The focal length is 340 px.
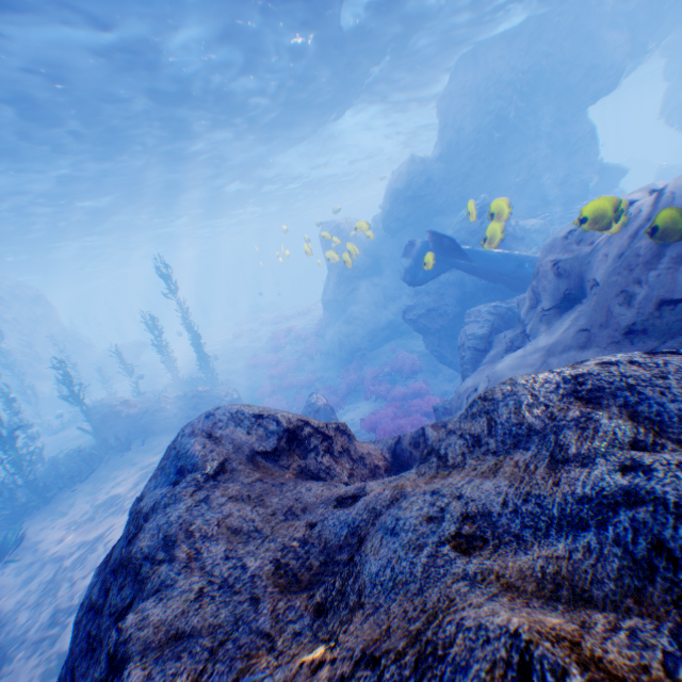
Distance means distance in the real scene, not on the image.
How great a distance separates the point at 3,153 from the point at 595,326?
21398 millimetres

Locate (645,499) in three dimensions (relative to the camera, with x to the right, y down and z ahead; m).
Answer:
(1.00, 0.52, 1.12)

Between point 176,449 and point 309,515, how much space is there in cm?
141

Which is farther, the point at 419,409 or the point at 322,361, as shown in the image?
the point at 322,361

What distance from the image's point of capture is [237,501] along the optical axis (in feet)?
7.53

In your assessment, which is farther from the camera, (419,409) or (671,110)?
(671,110)

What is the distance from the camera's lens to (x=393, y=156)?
37812 millimetres

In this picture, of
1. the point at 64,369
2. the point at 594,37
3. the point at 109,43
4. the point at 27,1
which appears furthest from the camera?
the point at 594,37

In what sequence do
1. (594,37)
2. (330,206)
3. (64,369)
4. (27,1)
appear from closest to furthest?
(27,1)
(64,369)
(594,37)
(330,206)

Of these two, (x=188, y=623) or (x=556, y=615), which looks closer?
(x=556, y=615)

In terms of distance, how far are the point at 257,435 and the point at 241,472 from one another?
41cm

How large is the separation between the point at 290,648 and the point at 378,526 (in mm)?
597

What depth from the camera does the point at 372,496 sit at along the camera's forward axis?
2059 mm

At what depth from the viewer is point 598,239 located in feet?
18.7

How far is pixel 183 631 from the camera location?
5.17 feet

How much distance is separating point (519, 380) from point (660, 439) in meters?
0.79

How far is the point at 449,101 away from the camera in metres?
19.0

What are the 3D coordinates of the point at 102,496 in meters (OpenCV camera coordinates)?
(-7.31, 4.76, 10.47)

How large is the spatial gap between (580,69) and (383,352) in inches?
720

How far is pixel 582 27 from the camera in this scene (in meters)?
17.5

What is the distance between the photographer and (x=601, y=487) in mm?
1229

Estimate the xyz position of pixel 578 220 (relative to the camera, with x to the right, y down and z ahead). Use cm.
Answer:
(345, -176, 496)

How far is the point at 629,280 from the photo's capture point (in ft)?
14.3
